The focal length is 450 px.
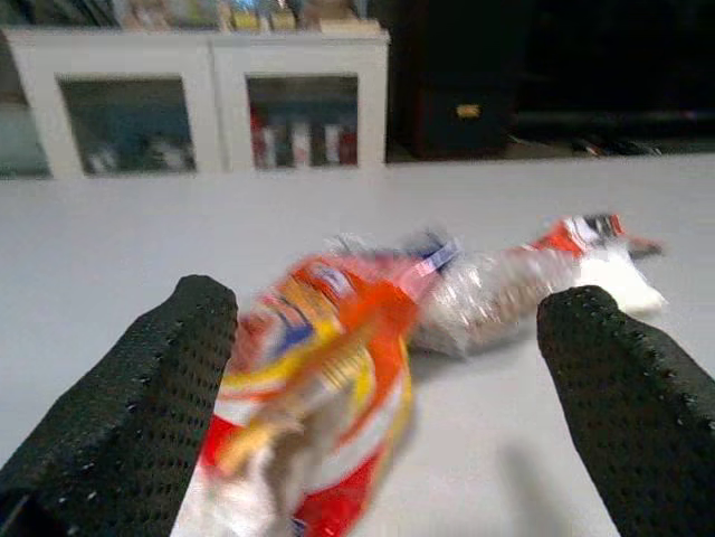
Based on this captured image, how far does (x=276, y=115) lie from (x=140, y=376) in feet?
3.315

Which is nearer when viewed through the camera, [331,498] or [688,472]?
[688,472]

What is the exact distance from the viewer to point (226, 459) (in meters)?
0.126

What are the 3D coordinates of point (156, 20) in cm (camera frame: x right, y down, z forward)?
(-47.3, -57.4, 106.0)

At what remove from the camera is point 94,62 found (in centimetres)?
85.5

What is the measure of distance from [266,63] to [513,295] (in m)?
0.831

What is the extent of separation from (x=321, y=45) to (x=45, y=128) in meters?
0.569

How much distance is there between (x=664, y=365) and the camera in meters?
0.068

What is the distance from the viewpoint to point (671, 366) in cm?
6.8

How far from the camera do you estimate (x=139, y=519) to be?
0.211 ft

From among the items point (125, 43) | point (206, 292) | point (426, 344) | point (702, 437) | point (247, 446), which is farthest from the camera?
point (125, 43)

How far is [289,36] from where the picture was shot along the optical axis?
88.3 cm

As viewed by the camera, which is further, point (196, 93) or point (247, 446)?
point (196, 93)

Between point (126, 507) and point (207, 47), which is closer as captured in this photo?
point (126, 507)

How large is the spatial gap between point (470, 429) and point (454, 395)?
0.020 metres

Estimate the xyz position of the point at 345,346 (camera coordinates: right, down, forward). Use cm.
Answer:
(-0.4, 2.9, 16.0)

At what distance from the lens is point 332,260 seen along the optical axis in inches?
8.51

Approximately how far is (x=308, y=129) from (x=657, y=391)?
3.374 feet

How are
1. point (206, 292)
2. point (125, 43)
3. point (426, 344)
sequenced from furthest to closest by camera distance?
point (125, 43) → point (426, 344) → point (206, 292)

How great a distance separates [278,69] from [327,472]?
0.897 m

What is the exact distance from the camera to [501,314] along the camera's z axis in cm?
22.3

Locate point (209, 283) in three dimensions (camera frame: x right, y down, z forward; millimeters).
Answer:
(-30, 4, 90)

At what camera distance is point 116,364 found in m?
0.067
